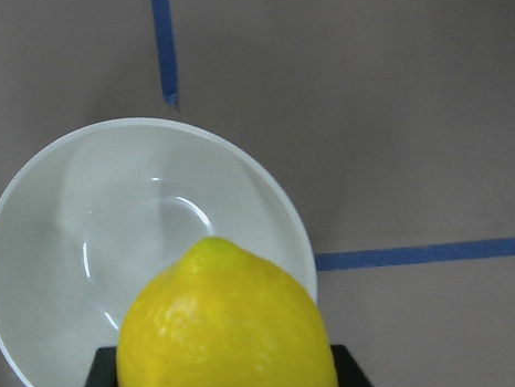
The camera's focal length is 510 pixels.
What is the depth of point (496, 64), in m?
0.265
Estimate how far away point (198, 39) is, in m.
0.281
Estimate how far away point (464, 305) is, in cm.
28.6
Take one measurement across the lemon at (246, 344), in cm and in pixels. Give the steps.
Actual size ≈ 5.8 cm
Opposite edges: (118, 344), (328, 344)
Size in the image = 328 − 118 = 210 px
